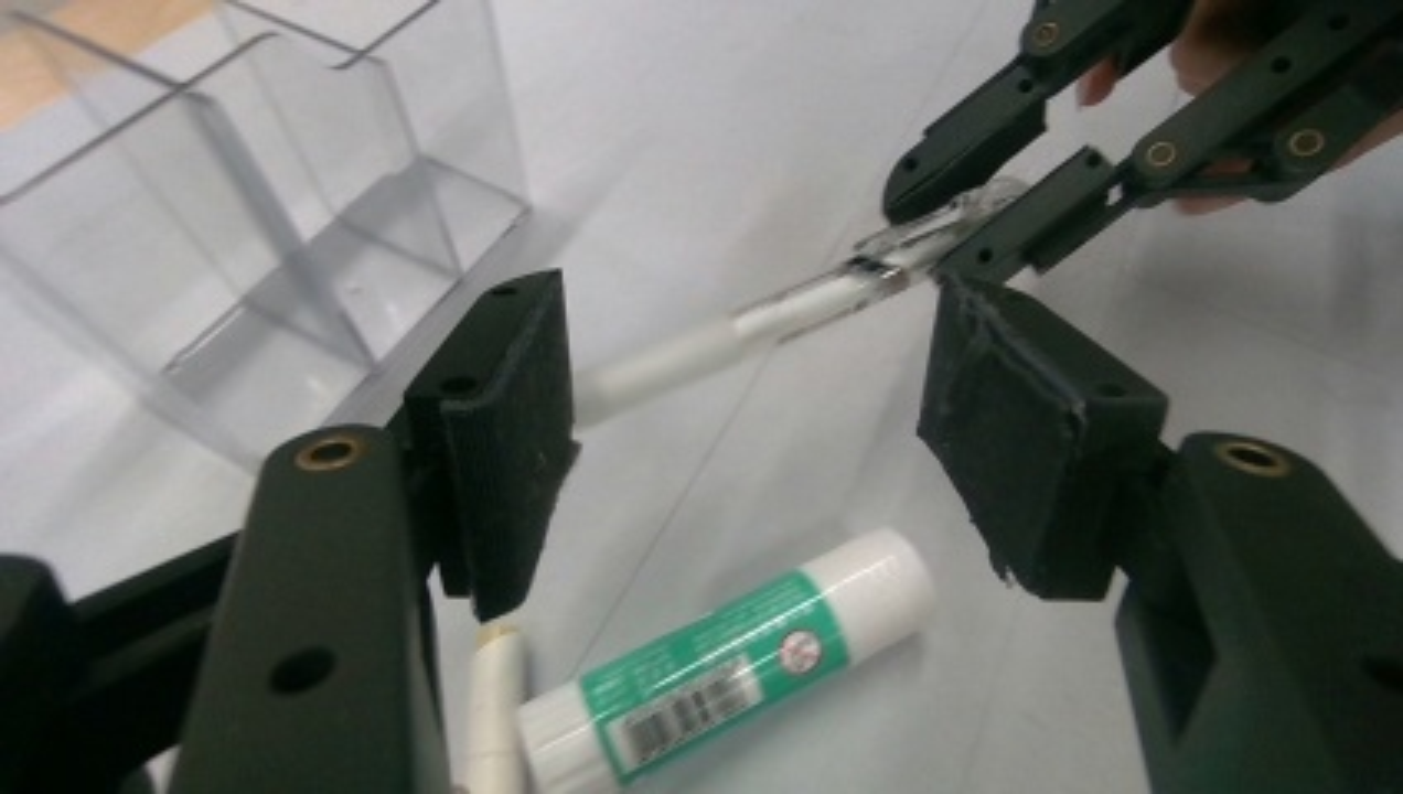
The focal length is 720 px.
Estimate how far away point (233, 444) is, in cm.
18.8
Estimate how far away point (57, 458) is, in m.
0.20
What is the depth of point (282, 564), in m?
0.06
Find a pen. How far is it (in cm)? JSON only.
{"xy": [779, 312], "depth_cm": 15.2}
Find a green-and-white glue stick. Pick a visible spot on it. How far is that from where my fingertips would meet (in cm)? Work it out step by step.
Where the fingertips would meet: pixel (733, 366), depth ≈ 10.8 cm
Green-and-white glue stick: pixel (746, 660), depth ≈ 15.4 cm
Forward = object depth − fingertip depth = 15.4 − 10.8 = 4.6 cm
Right of the fingertips ≈ 0.5 cm
Down from the fingertips ≈ 6.1 cm
Total distance = √(forward² + right² + down²) = √(4.6² + 0.5² + 6.1²) = 7.7 cm
